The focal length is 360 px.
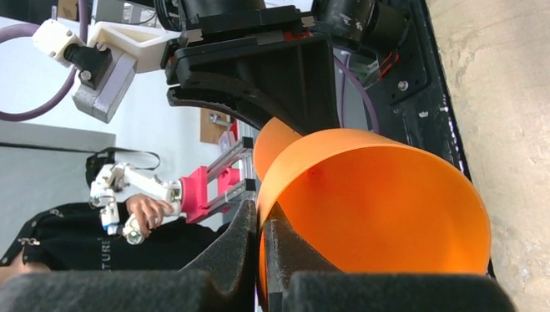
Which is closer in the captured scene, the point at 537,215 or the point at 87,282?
the point at 87,282

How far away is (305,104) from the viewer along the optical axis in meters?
0.244

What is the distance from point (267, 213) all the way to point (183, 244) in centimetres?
106.1

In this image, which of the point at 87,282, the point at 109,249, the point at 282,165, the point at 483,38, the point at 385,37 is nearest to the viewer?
the point at 87,282

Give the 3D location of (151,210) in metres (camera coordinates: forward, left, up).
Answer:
(1.047, 0.363, -0.159)

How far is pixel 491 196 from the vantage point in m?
0.389

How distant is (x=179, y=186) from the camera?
3.574 feet

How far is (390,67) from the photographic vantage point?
0.523 m

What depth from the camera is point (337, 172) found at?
168 millimetres

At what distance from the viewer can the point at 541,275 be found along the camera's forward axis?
34.1 centimetres

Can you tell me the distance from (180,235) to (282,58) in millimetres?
991

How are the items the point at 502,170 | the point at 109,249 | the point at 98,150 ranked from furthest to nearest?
the point at 98,150, the point at 109,249, the point at 502,170

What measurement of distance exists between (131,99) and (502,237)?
2706 millimetres

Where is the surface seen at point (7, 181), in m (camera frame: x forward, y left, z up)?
(2.313, 1.762, -0.165)

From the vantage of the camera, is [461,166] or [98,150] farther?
[98,150]

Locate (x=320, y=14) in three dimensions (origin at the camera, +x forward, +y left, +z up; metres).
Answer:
(0.442, -0.054, 0.169)

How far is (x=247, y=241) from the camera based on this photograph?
9.7 cm

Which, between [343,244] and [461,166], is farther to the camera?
[461,166]

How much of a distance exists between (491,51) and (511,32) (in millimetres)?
25

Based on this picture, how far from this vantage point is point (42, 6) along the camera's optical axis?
97.2cm

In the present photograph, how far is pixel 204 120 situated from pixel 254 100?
2.768m

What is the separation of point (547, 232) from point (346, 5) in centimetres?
31.5

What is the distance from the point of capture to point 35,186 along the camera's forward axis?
2384mm
